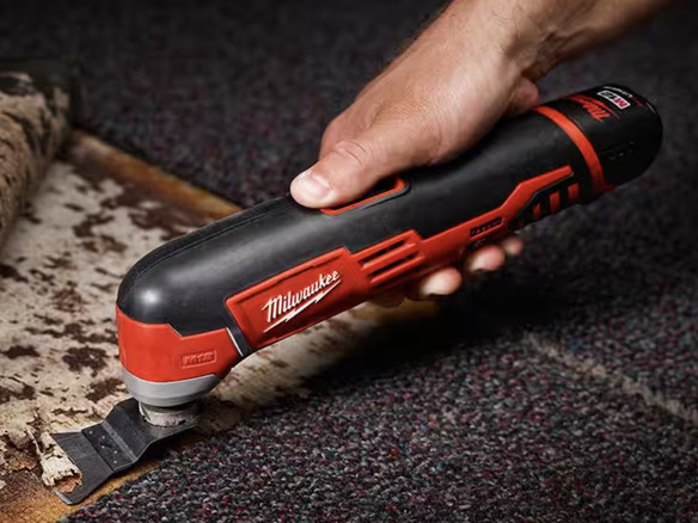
distance camera to the spot at (158, 280): 0.596 m
sensor-to-power tool distance: 0.625 m
the tool head distance from viewpoint: 0.633 m
